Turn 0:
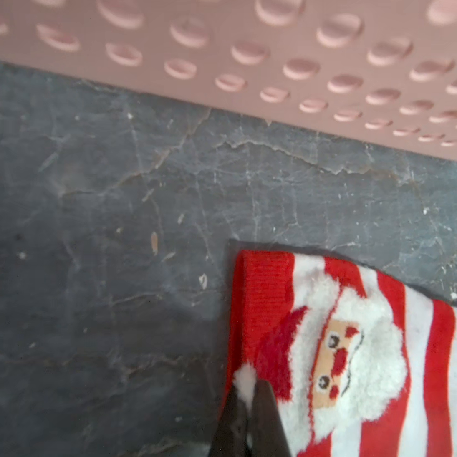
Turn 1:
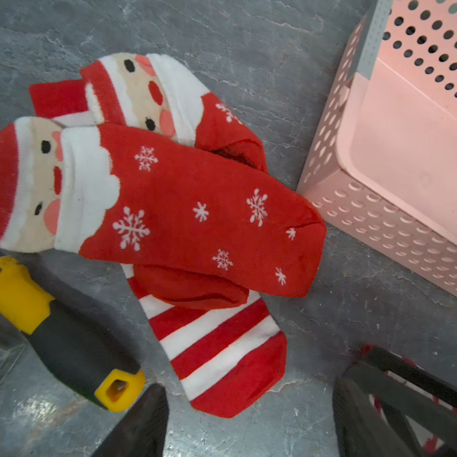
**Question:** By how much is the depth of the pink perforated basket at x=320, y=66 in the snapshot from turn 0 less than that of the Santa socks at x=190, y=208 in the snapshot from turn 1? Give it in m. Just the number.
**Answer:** 0.11

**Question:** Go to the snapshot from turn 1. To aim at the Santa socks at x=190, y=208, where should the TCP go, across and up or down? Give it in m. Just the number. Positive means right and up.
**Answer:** (-0.04, 0.02)

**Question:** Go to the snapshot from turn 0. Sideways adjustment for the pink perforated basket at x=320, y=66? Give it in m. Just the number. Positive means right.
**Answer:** 0.02

